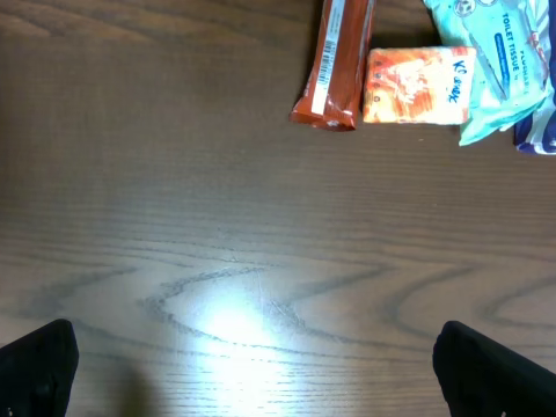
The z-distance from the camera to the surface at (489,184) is 34.1 cm.
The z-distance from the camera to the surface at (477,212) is 34.4 cm.
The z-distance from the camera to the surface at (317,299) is 33.6 cm.
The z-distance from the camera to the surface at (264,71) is 29.9 cm.
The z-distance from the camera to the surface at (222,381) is 33.6 cm.
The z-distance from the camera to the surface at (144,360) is 32.3 cm.
